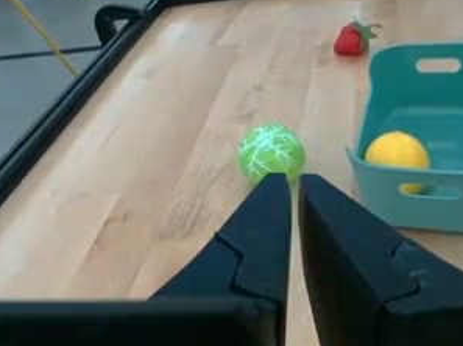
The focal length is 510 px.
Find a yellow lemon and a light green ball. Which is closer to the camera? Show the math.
Yellow lemon: pixel (396, 151), depth ≈ 33.0 cm
Light green ball: pixel (272, 151), depth ≈ 36.9 cm
Depths: 33.0 < 36.9
Closer to the camera: yellow lemon
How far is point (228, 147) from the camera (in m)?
0.448
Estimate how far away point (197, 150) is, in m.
0.453
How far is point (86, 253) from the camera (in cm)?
37.1
